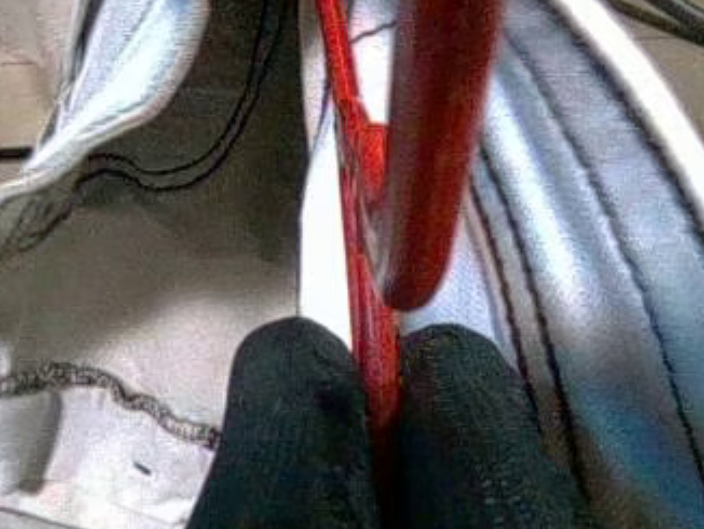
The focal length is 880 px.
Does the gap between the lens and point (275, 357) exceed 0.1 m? No
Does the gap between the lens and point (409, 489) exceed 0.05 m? Yes
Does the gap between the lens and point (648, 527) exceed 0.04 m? Yes
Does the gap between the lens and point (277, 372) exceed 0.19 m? No
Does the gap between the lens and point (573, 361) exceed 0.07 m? Yes
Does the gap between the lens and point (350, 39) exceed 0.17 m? No
